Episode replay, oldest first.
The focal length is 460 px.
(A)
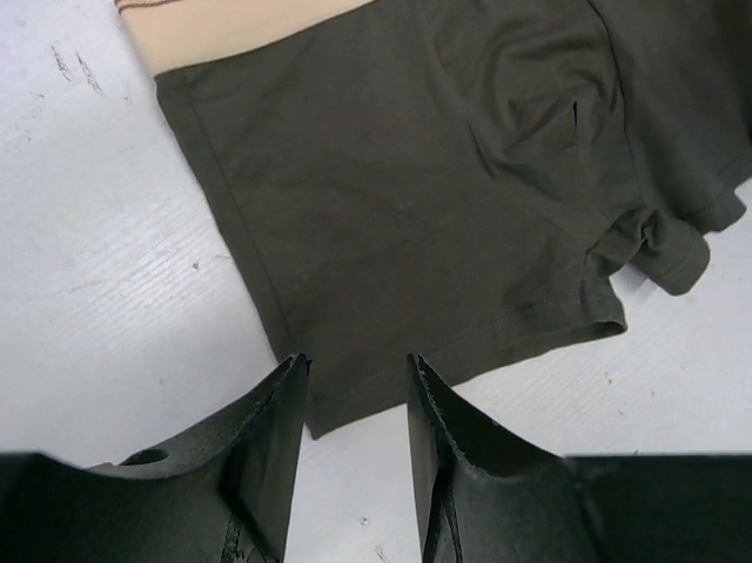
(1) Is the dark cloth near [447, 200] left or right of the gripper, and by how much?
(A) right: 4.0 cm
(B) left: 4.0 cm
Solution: (A)
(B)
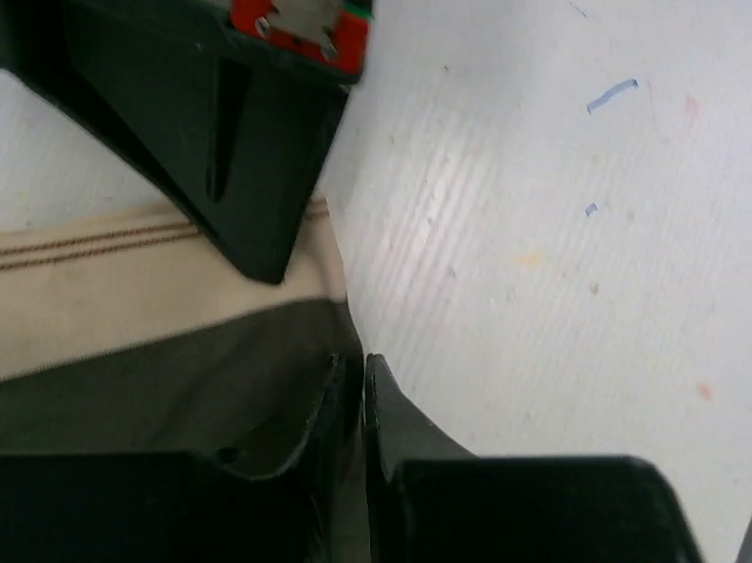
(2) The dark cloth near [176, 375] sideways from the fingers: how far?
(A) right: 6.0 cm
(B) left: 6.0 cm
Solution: (B)
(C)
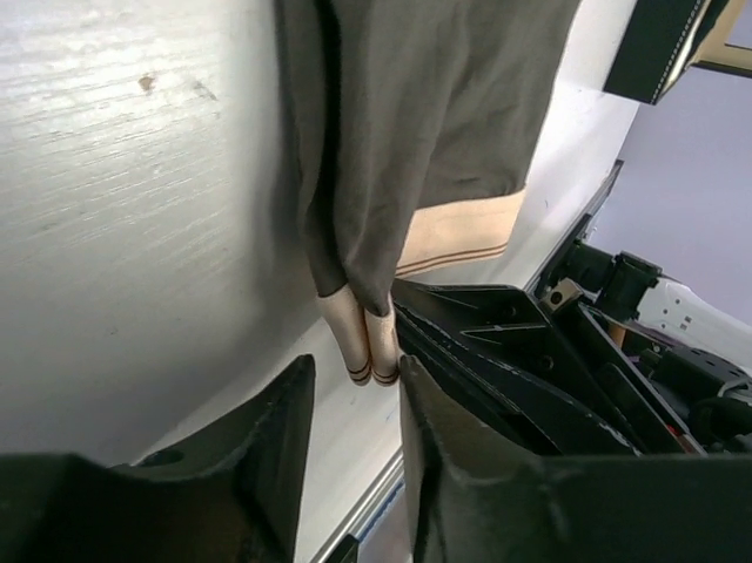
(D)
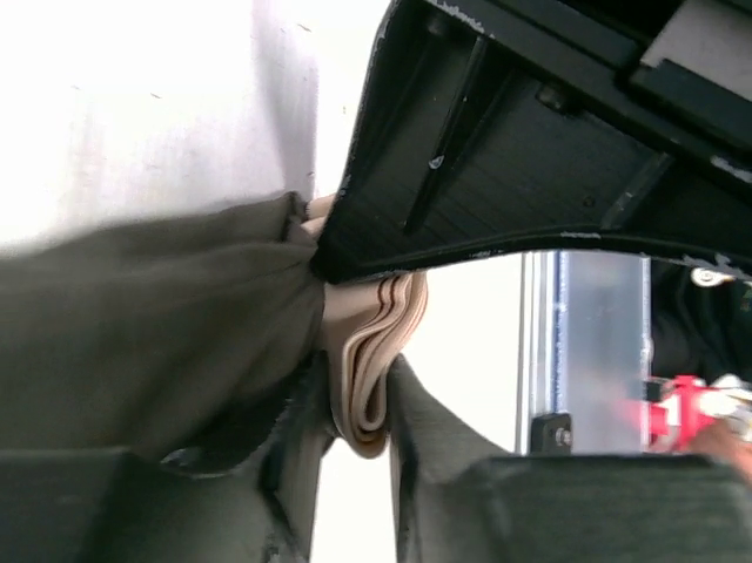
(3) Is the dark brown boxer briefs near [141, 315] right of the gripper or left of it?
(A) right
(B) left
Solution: (B)
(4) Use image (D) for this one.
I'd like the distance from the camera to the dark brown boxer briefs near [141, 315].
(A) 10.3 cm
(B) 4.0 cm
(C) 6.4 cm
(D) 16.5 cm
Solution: (A)
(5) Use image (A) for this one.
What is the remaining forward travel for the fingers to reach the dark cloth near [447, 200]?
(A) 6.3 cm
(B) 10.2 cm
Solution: (B)
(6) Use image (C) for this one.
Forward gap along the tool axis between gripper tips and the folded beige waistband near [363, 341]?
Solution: 0.7 cm.
